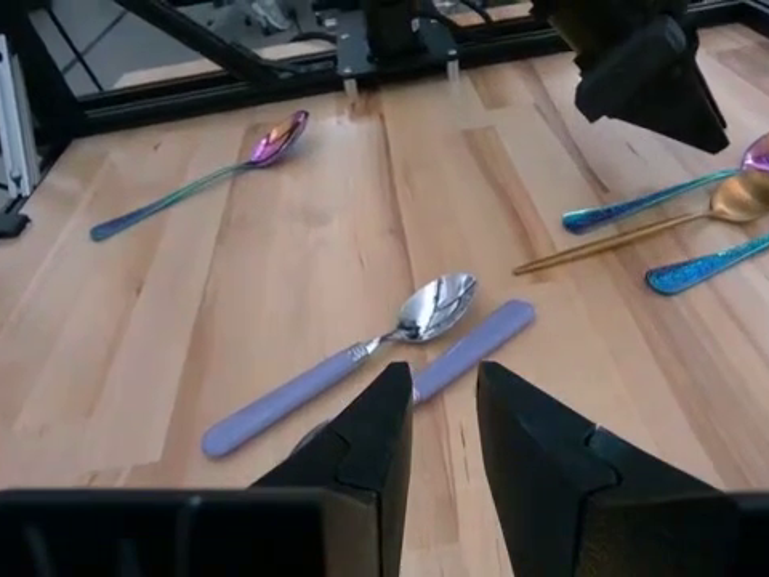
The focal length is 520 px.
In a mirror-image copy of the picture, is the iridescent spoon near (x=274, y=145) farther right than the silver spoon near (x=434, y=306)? Yes
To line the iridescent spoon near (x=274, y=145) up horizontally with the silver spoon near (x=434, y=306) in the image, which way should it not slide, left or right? Left
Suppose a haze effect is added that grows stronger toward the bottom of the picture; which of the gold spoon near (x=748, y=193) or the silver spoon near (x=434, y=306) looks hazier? The silver spoon
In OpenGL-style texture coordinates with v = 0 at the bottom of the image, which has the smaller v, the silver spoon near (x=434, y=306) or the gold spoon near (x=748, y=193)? The silver spoon
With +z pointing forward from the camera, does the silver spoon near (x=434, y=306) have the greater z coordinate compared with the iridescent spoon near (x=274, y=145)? No
